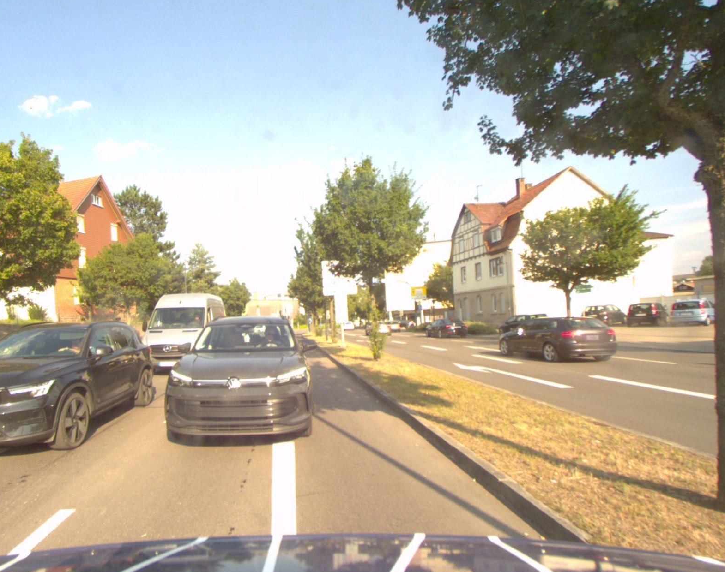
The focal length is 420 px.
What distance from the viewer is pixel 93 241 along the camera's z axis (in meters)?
32.4

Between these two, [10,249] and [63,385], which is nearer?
[63,385]

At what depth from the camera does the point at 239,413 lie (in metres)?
4.33

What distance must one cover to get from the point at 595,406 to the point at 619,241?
16.8 m

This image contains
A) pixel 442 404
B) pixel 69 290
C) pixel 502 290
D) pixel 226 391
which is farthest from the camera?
pixel 502 290

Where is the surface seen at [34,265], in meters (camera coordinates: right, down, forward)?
(-12.86, -0.89, 14.43)

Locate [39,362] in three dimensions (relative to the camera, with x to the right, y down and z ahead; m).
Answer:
(-5.27, 1.23, 5.89)

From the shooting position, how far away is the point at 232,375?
4.81 m

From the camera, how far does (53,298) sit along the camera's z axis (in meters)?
27.7

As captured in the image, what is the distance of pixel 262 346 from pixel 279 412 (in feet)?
10.9

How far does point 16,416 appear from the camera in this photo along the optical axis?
3810 mm

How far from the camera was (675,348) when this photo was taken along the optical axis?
19.0 m

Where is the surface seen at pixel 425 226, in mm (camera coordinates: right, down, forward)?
(1737, -1776, 13881)

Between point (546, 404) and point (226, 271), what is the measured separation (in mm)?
46396

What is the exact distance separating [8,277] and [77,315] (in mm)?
19654

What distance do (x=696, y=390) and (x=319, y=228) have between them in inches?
370

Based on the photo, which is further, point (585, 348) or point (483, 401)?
point (585, 348)

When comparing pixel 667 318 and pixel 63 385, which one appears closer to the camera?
pixel 63 385

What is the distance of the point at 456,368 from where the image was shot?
13.5 meters

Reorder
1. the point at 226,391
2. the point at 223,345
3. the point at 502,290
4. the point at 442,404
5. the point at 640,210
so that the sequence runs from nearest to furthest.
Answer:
the point at 226,391, the point at 223,345, the point at 442,404, the point at 640,210, the point at 502,290

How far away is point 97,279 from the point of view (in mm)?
22048

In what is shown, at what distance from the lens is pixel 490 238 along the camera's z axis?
39.5 meters

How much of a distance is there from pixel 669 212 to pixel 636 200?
1.56 m
